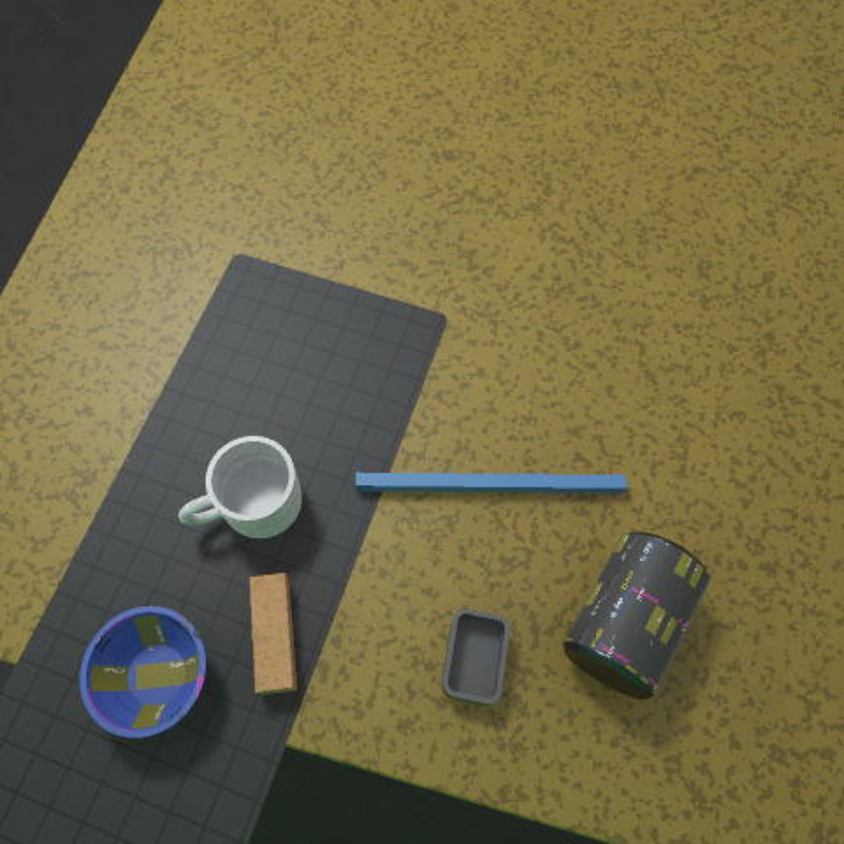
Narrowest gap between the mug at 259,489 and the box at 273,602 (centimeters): 3.8cm
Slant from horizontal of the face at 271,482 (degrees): 0 deg
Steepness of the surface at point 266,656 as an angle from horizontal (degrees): 0 deg
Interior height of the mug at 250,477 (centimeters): 5.2cm
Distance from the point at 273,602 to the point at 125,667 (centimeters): 13.0cm
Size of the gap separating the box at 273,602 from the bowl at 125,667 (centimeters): 3.8cm
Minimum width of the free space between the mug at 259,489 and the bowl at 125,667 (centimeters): 7.2cm
